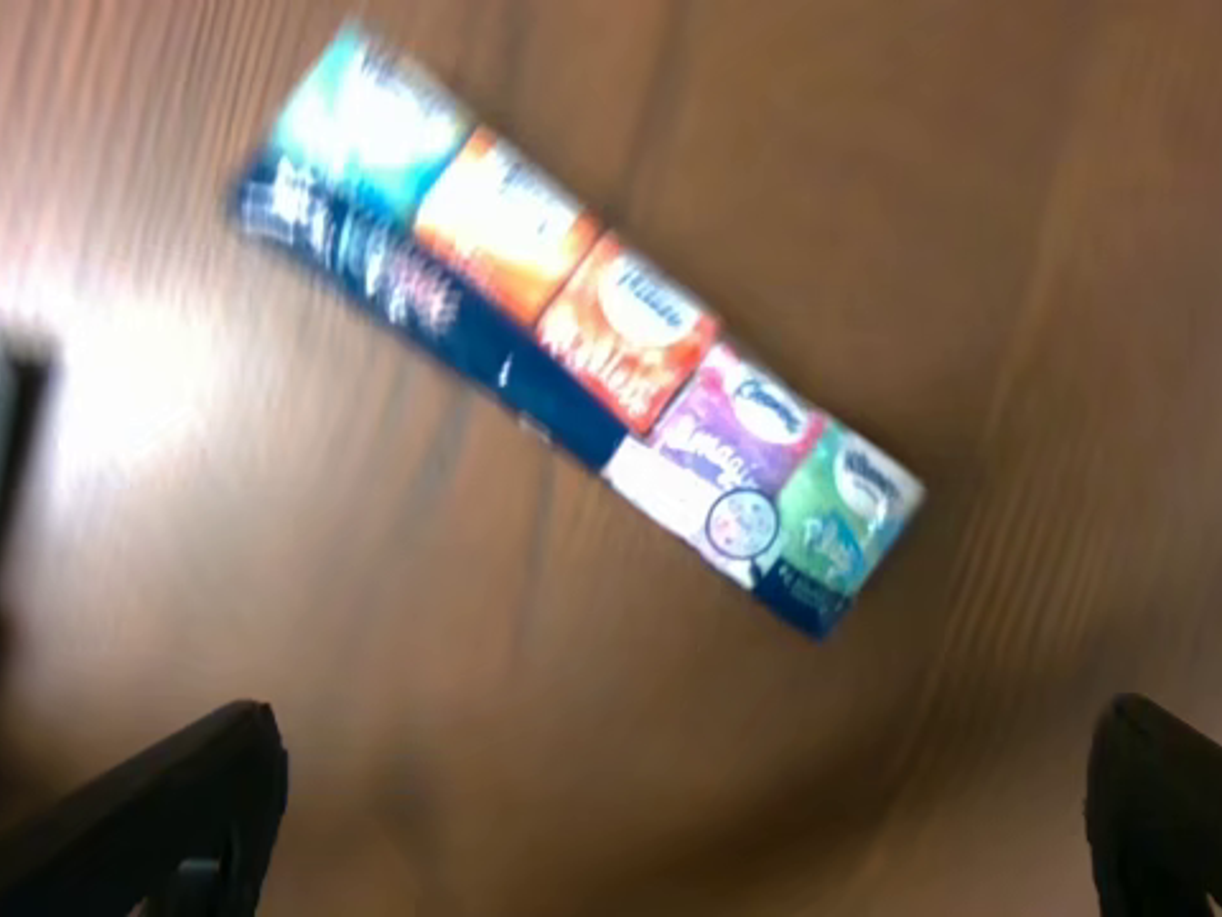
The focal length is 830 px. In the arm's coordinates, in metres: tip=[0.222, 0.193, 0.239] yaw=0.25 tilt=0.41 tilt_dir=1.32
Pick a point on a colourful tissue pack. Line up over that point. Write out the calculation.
Colourful tissue pack: at (390, 192)
Spot straight below the gripper: (494, 481)
Error right in the image ≈ -0.037 m
Error up in the image ≈ 0.103 m
Image right, in the arm's axes = (cos(yaw), sin(yaw)) = (cos(0.25), sin(0.25)) = (0.969, 0.247)
Image up, in the arm's axes = (-sin(yaw), cos(yaw)) = (-0.247, 0.969)
Move = error right · image right + error up · image up = -0.037 · (0.969, 0.247) + 0.103 · (-0.247, 0.969) = (-0.061, 0.091) m
Goal = tip + move = (0.222, 0.193) + (-0.061, 0.091) = (0.161, 0.284) m
Length of the move = √((-0.061)² + 0.091²) = 0.110 m
Already lined up (within 0.02 m)? 0.110 ≥ 0.02, so no
